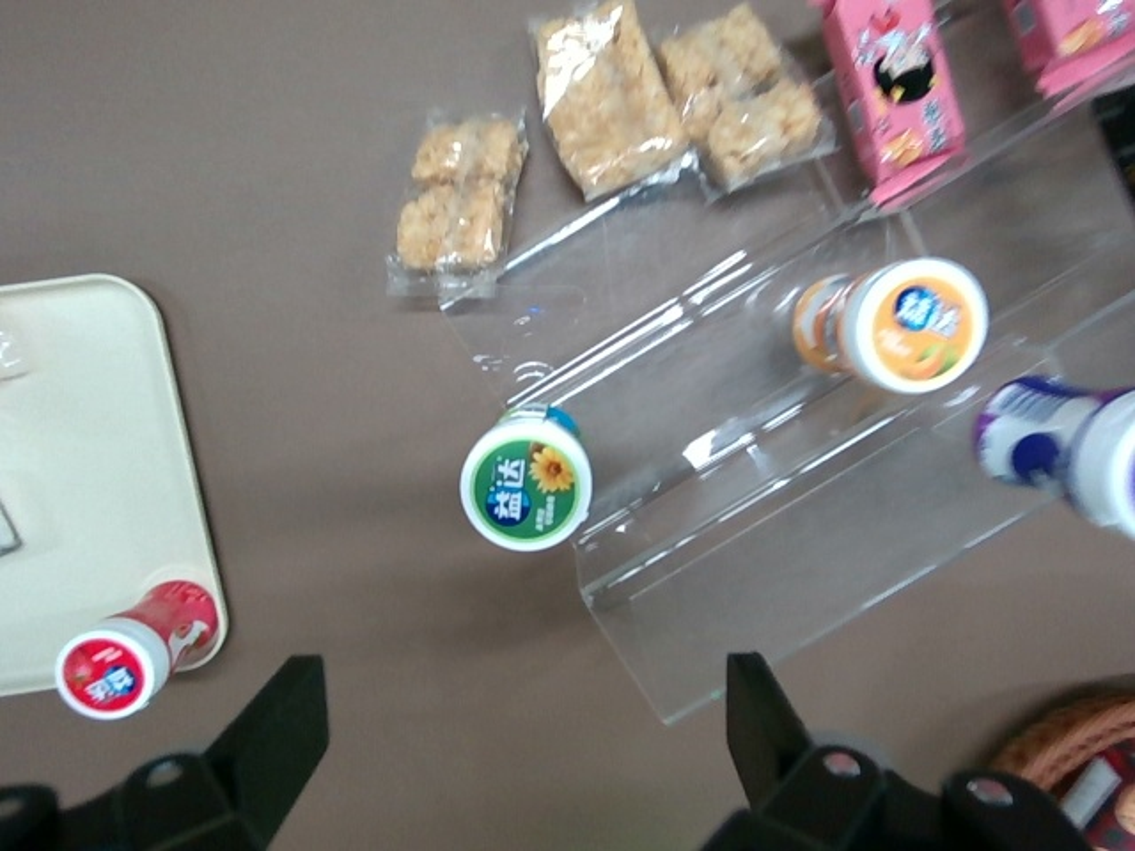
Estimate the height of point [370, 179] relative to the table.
About 0.0 inches.
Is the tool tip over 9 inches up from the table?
Yes.
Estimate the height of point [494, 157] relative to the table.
About 1.3 inches.
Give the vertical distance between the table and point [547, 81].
About 0.9 inches.
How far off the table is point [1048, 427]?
About 7.7 inches.
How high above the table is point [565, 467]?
About 6.8 inches.
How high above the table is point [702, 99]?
About 1.5 inches.
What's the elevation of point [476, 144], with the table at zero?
About 1.1 inches.
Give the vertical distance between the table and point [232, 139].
About 0.0 inches.
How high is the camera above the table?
About 17.7 inches.
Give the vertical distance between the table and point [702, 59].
About 1.3 inches.
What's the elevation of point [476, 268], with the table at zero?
About 1.8 inches.
